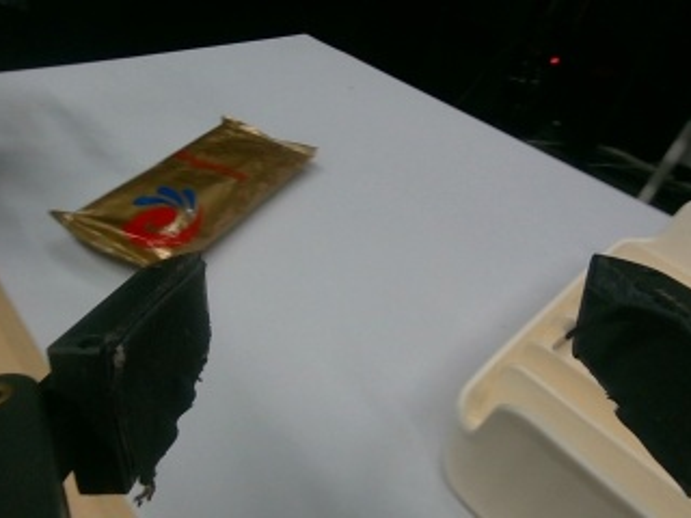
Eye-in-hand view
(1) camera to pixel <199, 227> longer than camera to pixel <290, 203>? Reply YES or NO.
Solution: NO
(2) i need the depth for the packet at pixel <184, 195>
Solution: 0.318 meters
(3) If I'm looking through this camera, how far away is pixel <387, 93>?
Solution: 0.580 meters
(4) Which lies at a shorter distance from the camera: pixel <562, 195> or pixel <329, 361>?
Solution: pixel <329, 361>
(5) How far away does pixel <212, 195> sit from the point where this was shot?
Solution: 0.324 meters
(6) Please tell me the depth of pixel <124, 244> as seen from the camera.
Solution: 0.286 meters
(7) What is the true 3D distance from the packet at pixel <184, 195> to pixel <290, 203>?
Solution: 0.090 meters
